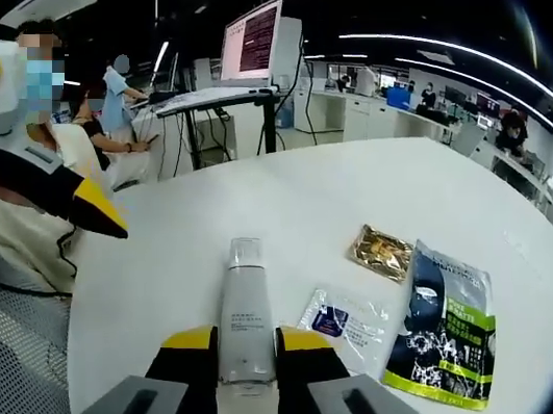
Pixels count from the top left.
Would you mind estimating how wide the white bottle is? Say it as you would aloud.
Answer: Three centimetres
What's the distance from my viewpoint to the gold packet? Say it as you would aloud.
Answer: Nineteen centimetres
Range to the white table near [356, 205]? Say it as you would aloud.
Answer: Twenty-six centimetres
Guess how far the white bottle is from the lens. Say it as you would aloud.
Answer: Twelve centimetres
